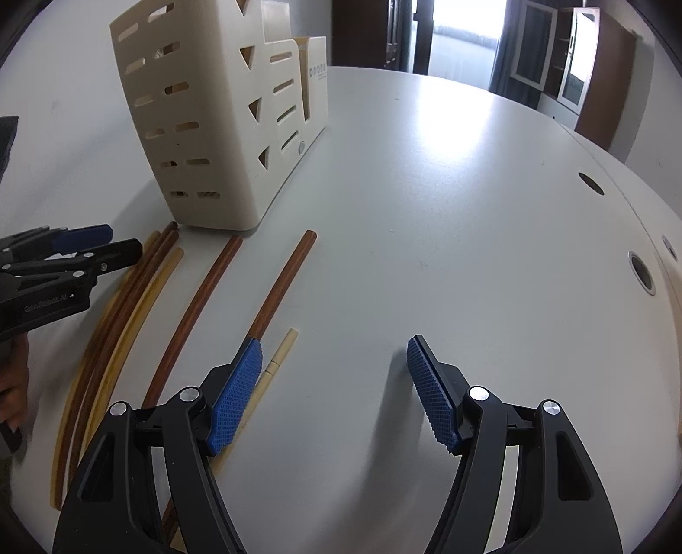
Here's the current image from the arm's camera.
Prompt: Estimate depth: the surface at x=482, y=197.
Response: The surface at x=482, y=197 sits about 208 mm away.

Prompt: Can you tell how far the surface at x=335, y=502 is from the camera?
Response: About 84 mm from the camera.

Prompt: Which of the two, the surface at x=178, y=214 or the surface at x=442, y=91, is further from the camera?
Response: The surface at x=442, y=91 is further away.

